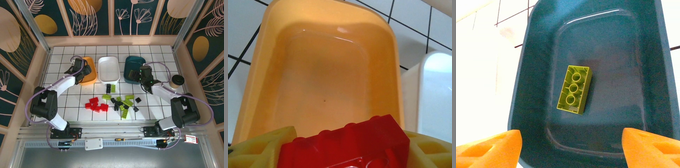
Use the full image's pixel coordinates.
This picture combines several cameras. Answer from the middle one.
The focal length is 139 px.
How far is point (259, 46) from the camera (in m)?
0.13
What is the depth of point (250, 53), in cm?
19.3
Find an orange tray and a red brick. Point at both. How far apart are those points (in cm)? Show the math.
Orange tray: at (326, 77), depth ≈ 21.1 cm
Red brick: at (347, 141), depth ≈ 5.8 cm
Difference in the image plane ≈ 4.2 cm
Depth difference = 21.1 − 5.8 = 15.3 cm
Distance = √(difference in the image plane² + depth difference²) = √(4.2² + 15.3²) = 15.9 cm
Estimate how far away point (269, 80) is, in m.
0.16
